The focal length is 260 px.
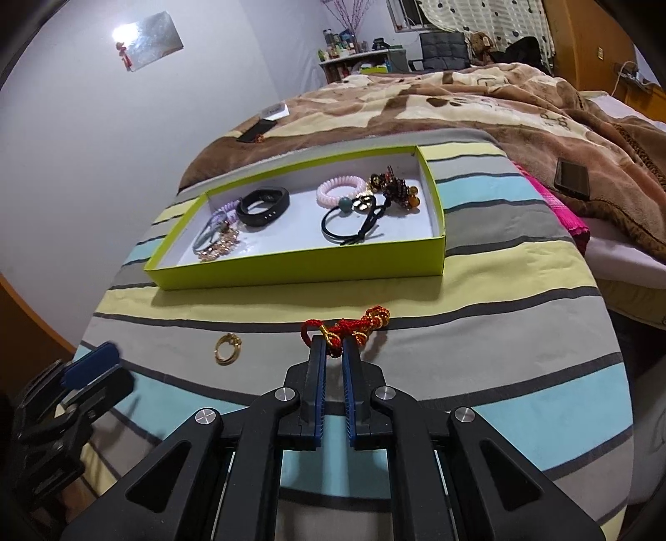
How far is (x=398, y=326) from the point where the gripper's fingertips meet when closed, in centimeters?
4.2

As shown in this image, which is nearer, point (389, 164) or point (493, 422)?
point (493, 422)

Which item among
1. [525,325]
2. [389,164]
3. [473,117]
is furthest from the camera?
[473,117]

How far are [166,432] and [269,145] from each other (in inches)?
29.79

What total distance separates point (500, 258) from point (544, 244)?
1.79 inches

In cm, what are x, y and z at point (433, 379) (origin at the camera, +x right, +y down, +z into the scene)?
(5.3, 5.2, 11.8)

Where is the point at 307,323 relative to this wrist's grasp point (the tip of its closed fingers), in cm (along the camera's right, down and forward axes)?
(-1.5, -1.1, 1.7)

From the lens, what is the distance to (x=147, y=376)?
16.7cm

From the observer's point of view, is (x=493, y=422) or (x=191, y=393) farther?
(x=191, y=393)

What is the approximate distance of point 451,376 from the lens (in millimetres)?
116

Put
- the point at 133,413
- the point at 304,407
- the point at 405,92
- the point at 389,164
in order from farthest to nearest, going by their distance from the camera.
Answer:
the point at 405,92
the point at 389,164
the point at 133,413
the point at 304,407

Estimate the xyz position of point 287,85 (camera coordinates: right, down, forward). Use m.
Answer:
(-0.367, -1.644, 1.686)

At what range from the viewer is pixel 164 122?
108.1cm

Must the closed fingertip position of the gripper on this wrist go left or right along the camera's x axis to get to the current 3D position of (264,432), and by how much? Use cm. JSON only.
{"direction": "left", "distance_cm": 2.0}

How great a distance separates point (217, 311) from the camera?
19.4 centimetres

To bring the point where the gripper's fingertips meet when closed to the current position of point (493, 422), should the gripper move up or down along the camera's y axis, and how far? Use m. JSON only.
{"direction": "down", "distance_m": 0.033}

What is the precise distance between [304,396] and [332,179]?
23.9 centimetres

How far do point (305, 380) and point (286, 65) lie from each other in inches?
94.96

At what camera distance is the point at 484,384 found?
106mm

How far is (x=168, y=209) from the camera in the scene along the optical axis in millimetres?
417

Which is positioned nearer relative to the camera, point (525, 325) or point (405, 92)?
point (525, 325)

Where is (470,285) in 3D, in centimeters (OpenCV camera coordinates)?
(8.8, 0.3, 14.5)

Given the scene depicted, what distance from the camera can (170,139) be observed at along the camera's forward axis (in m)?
1.159

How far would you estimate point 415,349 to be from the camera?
132mm

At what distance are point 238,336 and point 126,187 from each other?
1.516 metres

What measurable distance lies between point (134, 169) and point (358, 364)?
1.626m

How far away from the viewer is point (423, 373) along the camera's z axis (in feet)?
0.401
